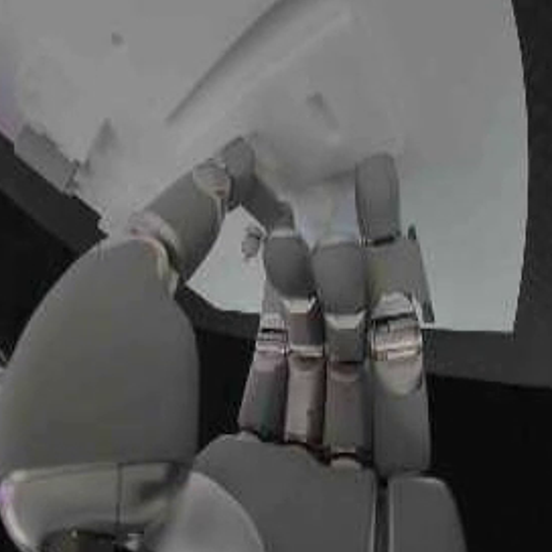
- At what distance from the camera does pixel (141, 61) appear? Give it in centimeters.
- I'd say 10.6 centimeters.
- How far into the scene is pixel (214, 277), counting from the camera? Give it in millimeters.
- Maybe 322 millimeters.
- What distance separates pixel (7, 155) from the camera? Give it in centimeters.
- The camera is 25.6 centimeters from pixel (7, 155).
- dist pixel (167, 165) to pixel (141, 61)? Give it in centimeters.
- About 7.5 centimeters apart.
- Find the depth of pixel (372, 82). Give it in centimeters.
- Around 9.0 centimeters.
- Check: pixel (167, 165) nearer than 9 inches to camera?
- yes
